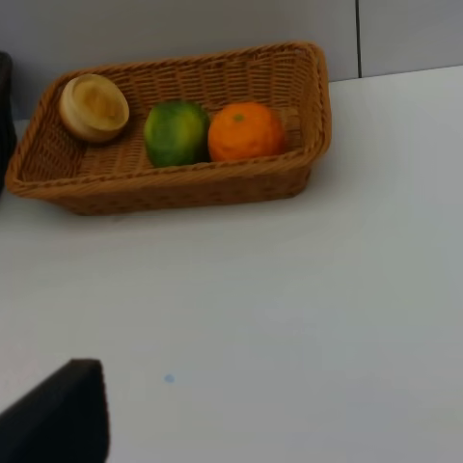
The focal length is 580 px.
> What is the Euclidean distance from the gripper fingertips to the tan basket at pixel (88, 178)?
The fingertips are 43.9 cm from the tan basket at pixel (88, 178).
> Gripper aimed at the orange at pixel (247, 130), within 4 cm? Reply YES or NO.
NO
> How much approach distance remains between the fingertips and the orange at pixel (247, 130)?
42.2 cm in the pointing direction.
